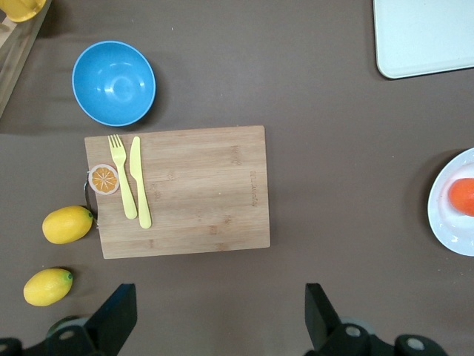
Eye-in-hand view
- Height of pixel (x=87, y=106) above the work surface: 4.6 cm
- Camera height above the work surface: 54.7 cm
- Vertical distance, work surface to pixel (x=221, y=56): 0.0 cm
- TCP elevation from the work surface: 39.5 cm
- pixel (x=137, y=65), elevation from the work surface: 2.5 cm
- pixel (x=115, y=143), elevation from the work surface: 1.7 cm
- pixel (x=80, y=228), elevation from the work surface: 4.0 cm
